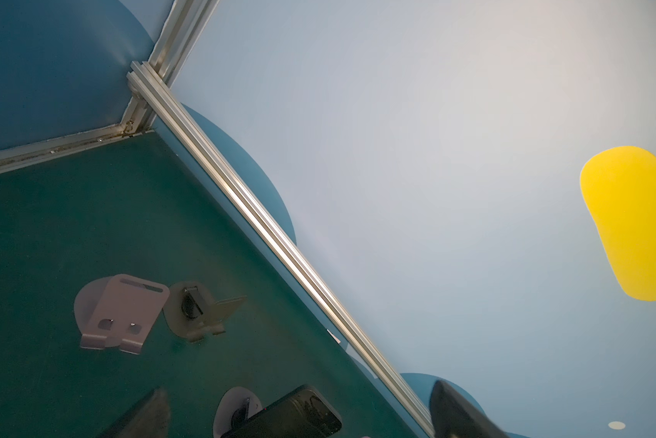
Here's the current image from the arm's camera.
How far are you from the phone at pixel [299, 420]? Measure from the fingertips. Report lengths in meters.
0.233
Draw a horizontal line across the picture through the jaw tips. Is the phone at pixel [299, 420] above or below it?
below
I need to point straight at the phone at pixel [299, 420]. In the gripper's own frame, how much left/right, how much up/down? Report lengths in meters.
0.005 right, 0.202 down
